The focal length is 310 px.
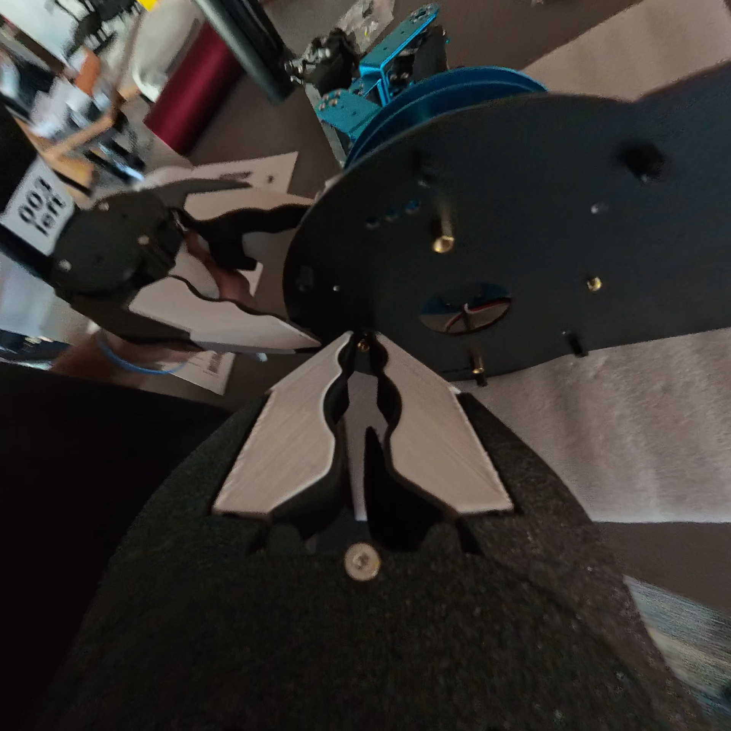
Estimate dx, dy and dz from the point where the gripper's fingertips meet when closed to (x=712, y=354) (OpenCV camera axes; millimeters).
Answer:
(173, 10, 0)

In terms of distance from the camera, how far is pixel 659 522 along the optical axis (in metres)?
0.152

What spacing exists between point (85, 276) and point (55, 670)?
18.3 cm

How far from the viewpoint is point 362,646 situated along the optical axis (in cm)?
4.2

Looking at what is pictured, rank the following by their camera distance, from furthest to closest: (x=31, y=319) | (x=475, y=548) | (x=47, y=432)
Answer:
(x=31, y=319) > (x=47, y=432) > (x=475, y=548)

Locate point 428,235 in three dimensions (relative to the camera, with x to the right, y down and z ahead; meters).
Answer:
(0.021, -0.043, 0.102)

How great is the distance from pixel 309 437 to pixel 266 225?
0.150 metres

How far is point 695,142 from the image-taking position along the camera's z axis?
7.6cm

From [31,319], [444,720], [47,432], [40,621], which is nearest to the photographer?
[444,720]

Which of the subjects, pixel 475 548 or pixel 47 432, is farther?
pixel 47 432

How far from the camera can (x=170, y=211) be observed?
183 mm

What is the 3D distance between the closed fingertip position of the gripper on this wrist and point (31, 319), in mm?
2864

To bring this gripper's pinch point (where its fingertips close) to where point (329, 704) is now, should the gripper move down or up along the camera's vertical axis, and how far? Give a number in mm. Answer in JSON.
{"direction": "down", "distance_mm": 57}

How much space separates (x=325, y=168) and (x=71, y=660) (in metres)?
0.371

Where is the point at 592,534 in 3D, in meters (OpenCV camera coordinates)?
(0.044, 0.033, 0.059)

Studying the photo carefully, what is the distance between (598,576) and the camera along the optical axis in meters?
0.053

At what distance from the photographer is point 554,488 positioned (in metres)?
0.067

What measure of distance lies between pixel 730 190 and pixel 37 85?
14.424 feet

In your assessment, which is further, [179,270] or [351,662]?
[179,270]

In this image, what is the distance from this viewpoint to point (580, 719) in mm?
37

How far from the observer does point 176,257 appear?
18.8 centimetres

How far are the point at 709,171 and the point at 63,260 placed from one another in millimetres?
270

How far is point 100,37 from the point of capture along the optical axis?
3.839 metres

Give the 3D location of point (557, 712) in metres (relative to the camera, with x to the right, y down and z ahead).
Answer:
(0.023, 0.042, 0.037)

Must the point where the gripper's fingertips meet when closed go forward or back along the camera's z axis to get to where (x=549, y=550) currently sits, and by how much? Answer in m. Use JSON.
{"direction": "back", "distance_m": 0.096}

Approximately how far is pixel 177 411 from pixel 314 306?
0.629 ft

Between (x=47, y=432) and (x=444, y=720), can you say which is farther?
(x=47, y=432)
